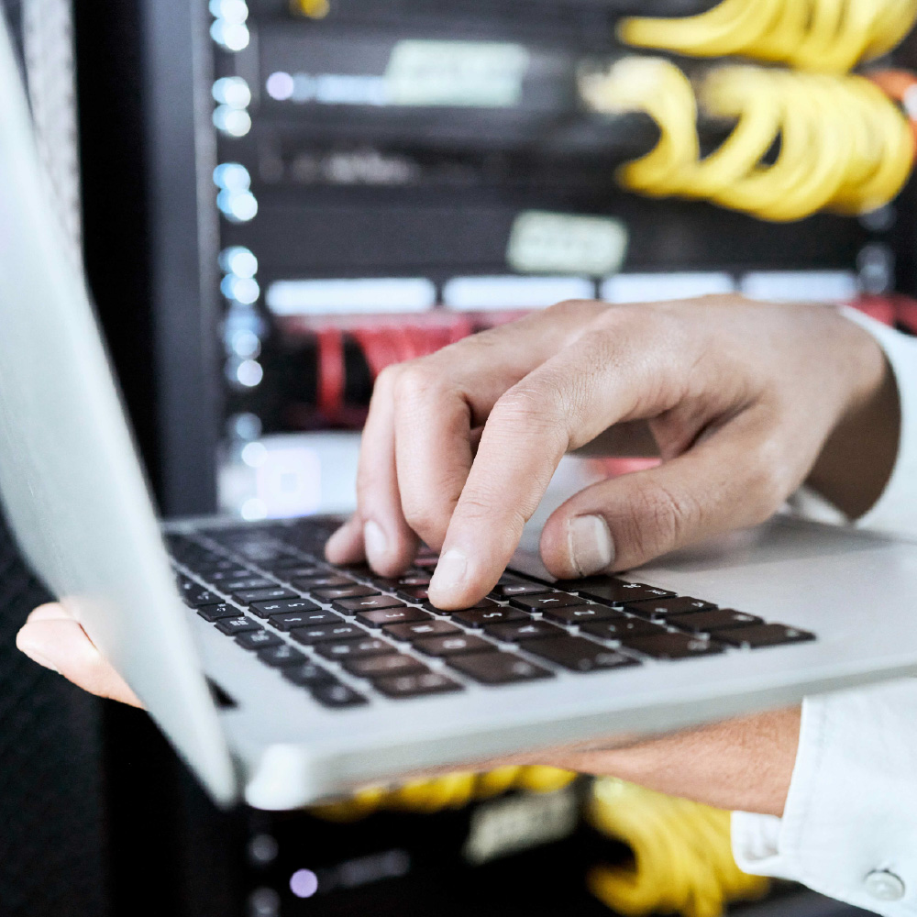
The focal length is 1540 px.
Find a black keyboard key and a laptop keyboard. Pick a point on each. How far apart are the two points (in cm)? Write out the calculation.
Black keyboard key: pixel (579, 654), depth: about 33.9 cm
Laptop keyboard: pixel (427, 638), depth: about 35.2 cm
Offset in the image plane: about 3.4 cm
Depth offset = 35.2 - 33.9 = 1.3 cm
Distance = sqrt(offset in the image plane^2 + depth offset^2) = sqrt(3.4^2 + 1.3^2) = 3.6 cm
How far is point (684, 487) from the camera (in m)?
0.43
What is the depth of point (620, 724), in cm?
31.5
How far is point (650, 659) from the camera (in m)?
0.34
